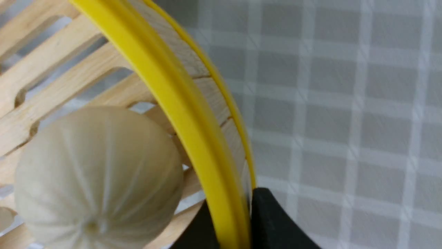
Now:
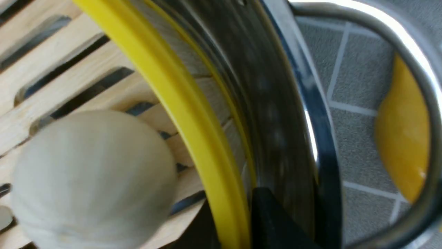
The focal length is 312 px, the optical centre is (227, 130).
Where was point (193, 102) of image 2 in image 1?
moved
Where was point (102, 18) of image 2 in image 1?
moved
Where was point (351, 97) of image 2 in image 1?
out of view
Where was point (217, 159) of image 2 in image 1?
moved
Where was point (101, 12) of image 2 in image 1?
moved
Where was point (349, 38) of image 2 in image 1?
out of view
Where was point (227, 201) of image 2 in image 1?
moved
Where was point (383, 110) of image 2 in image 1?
out of view
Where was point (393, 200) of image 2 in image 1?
out of view
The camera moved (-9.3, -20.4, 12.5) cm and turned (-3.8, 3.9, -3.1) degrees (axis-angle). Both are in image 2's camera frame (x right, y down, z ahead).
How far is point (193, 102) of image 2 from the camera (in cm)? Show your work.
In image 1: it moved, so can't triangulate
Estimated depth ≈ 8.3 cm
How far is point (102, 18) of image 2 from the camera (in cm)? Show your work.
In image 1: it moved, so can't triangulate
Estimated depth ≈ 8.2 cm
